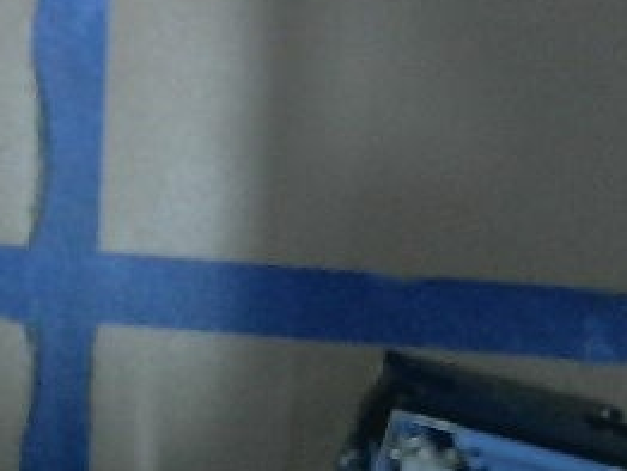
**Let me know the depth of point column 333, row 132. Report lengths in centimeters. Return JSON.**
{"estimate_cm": 14.7}

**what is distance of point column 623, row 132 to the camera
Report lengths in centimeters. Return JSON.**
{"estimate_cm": 14.7}

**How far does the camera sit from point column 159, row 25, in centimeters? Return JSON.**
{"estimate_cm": 14.6}

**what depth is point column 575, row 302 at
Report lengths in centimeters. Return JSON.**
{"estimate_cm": 15.0}

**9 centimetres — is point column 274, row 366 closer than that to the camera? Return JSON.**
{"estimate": false}

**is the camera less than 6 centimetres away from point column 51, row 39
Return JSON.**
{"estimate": false}

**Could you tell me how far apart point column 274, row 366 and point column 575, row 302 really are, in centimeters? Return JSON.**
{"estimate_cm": 4.1}

